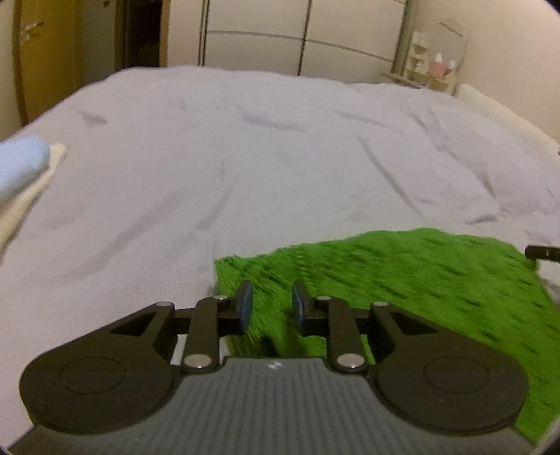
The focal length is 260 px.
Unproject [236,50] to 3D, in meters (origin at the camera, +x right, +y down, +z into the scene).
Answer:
(-0.324, -1.404, 1.778)

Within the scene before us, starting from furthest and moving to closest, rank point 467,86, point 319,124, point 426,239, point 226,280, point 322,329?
point 467,86 → point 319,124 → point 426,239 → point 226,280 → point 322,329

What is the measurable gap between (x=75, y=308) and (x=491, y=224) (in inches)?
24.71

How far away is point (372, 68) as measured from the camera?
202.0cm

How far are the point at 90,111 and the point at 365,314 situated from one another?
0.67 meters

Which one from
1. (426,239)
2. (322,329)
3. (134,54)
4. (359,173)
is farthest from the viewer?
(134,54)

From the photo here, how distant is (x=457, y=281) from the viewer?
18.3cm

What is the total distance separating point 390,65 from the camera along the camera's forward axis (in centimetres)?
201.4

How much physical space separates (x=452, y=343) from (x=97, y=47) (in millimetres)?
3881

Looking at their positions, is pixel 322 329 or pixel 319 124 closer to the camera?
pixel 322 329

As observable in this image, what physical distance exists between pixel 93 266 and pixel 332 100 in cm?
77.4

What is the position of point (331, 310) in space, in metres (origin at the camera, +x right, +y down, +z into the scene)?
(0.021, 0.033, 0.090)

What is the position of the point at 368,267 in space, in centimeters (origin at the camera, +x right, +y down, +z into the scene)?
(7.1, 3.6, 18.9)

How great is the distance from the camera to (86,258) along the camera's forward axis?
0.19 meters

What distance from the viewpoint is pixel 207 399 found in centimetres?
4.5

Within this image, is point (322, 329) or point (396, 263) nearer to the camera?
point (322, 329)

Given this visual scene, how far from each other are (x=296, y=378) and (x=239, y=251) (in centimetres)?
19.1

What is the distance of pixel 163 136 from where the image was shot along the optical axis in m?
0.39

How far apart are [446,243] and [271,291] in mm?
177

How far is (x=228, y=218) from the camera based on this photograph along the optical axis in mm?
276

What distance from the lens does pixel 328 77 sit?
204.7cm

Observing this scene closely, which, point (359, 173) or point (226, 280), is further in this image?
point (359, 173)

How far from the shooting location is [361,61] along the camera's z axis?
196.4cm
